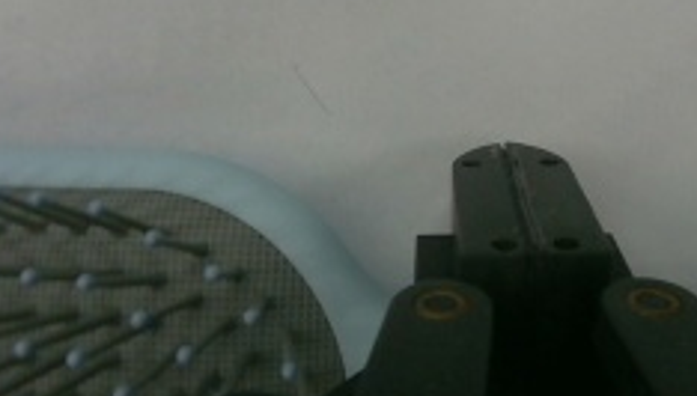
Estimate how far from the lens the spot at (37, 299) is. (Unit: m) 0.127 m.
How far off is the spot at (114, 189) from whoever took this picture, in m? 0.125 m.
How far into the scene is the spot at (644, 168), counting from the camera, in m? 0.105 m.
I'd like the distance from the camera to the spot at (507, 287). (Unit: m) 0.075 m.
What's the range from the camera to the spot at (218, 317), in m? 0.100 m.
